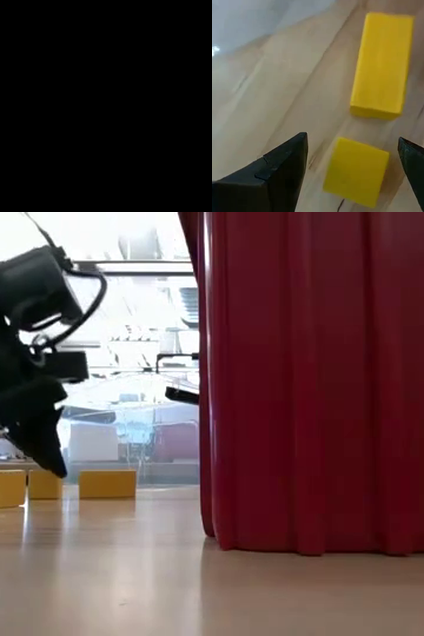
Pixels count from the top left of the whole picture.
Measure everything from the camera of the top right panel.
[request] Please report the up or down distance, in the wrist camera image, between the gripper's pointing line and the longer yellow plastic bar at x=382, y=63. (Unit: mm) Format: JSON Count down as positive.
[reply] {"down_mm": -41}
[request] quick one: wrist camera frame, up or down for the fingers to point at the small yellow plastic cube at x=356, y=171
Format: JSON
[reply] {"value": "down"}
[request] How far in the gripper's pointing direction does the longer yellow plastic bar at x=382, y=63 lie beyond the fingertips? (Unit: mm) Format: JSON
[reply] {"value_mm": 19}
[request] Sideways adjustment for the small yellow plastic cube at x=356, y=171? (Unit: mm) Format: JSON Use signs: + is left.
[reply] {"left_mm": -2}
[request] sideways move needed to align with the longer yellow plastic bar at x=382, y=63? (Unit: mm) Format: JSON Use signs: + is left.
[reply] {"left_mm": -19}
